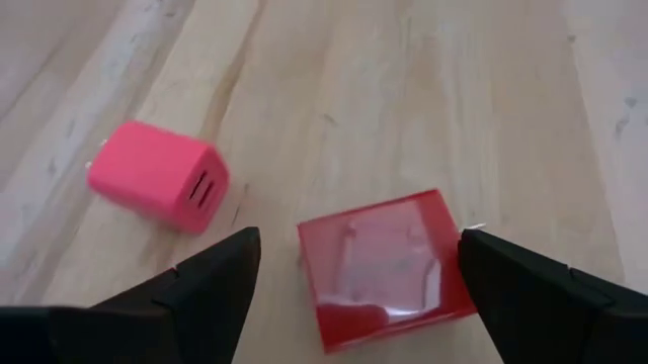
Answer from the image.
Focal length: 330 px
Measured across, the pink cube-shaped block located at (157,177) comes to 32 millimetres.
